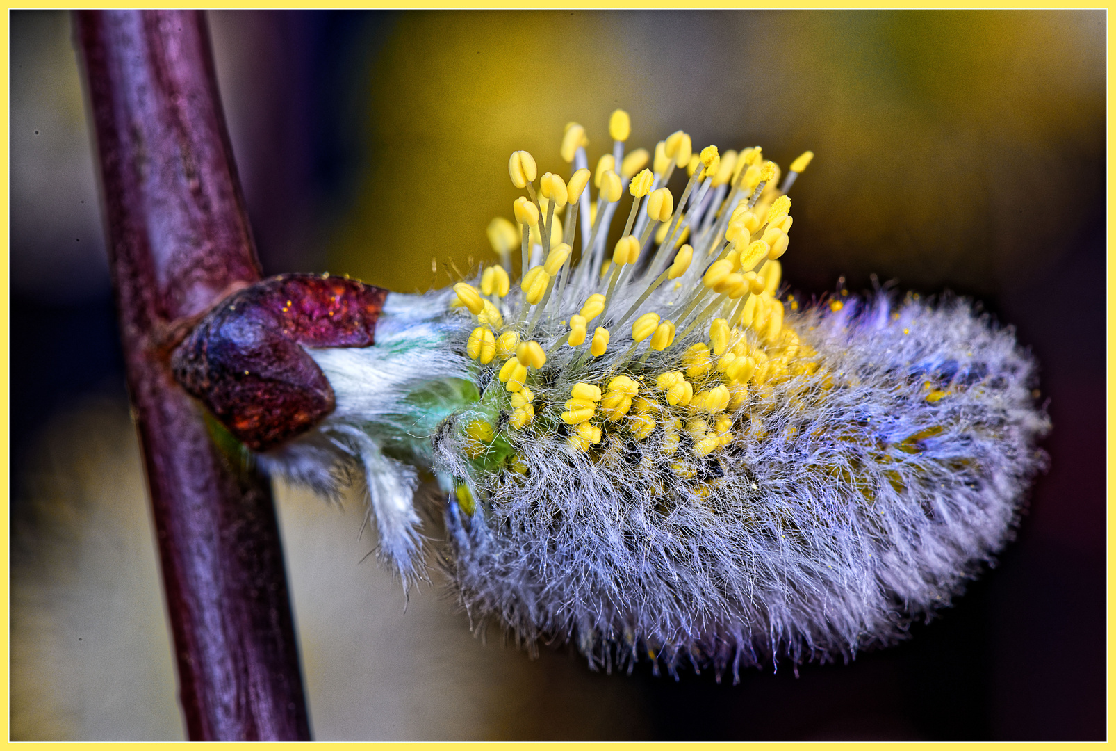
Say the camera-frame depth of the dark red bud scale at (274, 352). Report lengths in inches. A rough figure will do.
I'd say 1 inch.

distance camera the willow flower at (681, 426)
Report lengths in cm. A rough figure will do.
That's 2 centimeters.

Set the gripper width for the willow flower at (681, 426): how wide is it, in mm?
About 14 millimeters across.

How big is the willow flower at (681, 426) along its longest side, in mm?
Roughly 21 millimeters.

